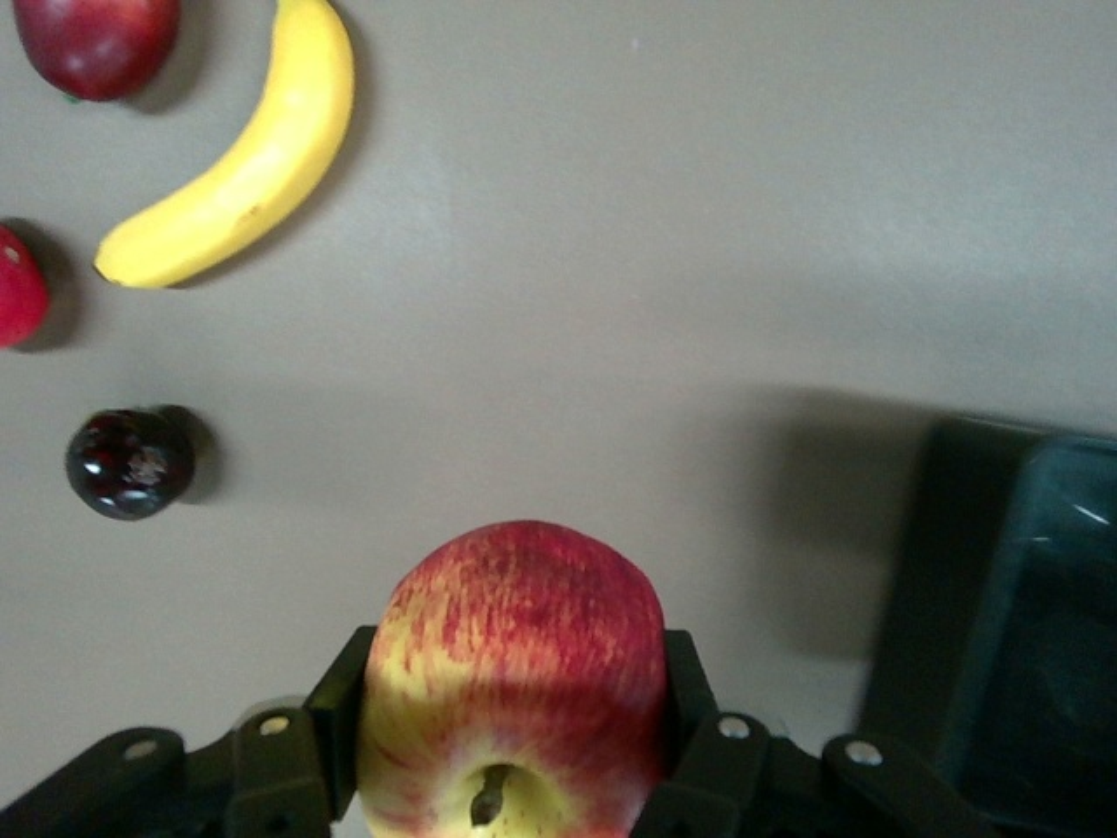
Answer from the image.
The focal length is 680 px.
Not the length, the width: how wide is the dark maroon fruit @ <131, 463>? Roughly is fine. Tell me briefly. Answer: About 6cm, judging by the image.
Estimate the camera's range to the red-and-yellow apple @ <517, 673>. Roughly is fine. Answer in a sentence. Answer: The depth is 12cm.
